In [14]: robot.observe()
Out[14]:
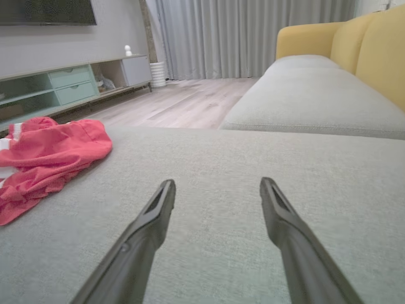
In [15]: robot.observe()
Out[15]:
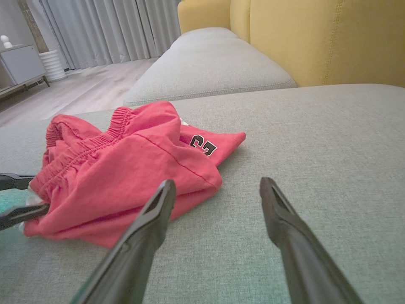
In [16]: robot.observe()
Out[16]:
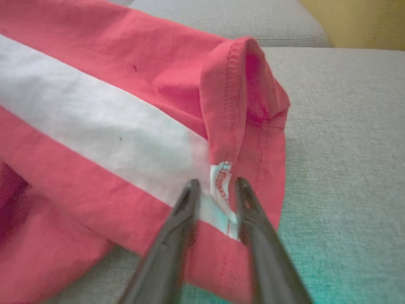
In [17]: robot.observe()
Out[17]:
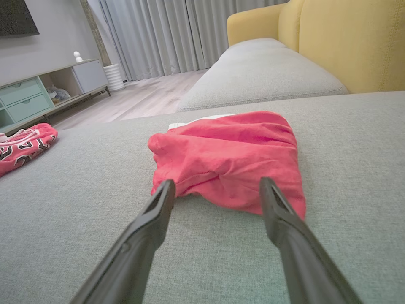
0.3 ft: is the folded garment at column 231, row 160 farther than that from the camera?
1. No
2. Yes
2
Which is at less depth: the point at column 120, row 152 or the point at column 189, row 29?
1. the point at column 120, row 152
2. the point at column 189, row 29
1
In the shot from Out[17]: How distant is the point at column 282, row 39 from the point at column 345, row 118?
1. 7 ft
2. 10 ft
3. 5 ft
1
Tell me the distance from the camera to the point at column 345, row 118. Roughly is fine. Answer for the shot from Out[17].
1 ft
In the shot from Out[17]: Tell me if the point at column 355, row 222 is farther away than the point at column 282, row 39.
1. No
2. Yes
1
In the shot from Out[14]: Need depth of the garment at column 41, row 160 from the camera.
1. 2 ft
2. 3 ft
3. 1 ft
3
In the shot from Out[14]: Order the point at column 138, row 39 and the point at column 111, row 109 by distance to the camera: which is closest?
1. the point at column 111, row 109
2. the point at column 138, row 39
1
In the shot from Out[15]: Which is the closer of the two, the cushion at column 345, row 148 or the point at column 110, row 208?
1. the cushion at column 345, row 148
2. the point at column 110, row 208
2
